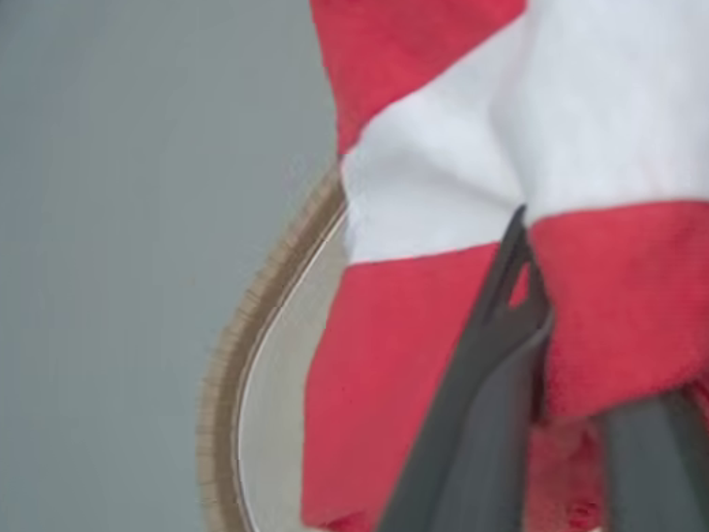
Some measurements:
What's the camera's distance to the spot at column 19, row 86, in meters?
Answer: 0.622 m.
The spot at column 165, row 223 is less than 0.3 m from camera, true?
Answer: No.
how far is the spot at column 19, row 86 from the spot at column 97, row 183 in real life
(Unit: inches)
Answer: 5.5 in.
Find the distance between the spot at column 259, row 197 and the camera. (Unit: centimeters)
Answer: 47.4 cm.
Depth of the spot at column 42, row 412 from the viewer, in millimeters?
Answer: 537 mm.
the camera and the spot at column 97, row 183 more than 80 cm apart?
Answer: No.
